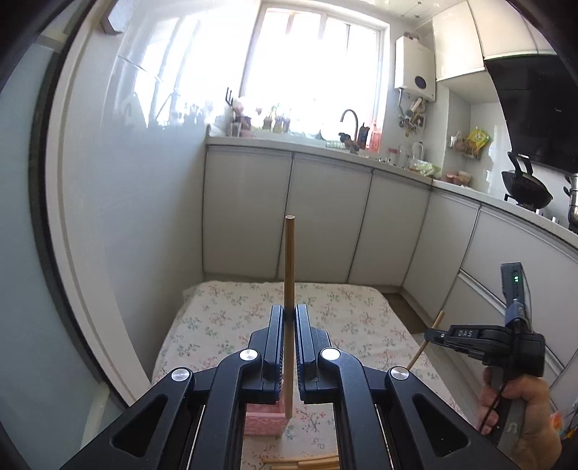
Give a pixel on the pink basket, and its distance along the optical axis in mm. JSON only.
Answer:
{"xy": [262, 421], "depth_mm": 237}

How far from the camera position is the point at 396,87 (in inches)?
47.82

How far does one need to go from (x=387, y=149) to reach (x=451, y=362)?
1.505m

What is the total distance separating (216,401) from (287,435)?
334 mm

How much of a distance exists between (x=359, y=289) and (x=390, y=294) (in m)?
0.766

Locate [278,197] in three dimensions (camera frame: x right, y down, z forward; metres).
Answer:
(-0.053, -0.267, 1.025)

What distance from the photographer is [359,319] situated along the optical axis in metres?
0.594

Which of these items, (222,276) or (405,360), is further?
(222,276)

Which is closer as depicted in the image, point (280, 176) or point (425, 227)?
point (280, 176)

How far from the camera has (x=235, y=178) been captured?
3.181ft

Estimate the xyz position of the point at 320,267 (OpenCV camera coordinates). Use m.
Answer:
(0.167, 0.072, 1.199)

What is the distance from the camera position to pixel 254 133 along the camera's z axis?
138.2 centimetres

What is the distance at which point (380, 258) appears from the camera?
1.217 meters

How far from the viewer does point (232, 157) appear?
928mm

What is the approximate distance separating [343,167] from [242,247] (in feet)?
2.106

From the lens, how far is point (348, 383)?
6.4 cm

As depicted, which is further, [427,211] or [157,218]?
[427,211]

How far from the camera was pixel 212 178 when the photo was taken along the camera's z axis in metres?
0.959
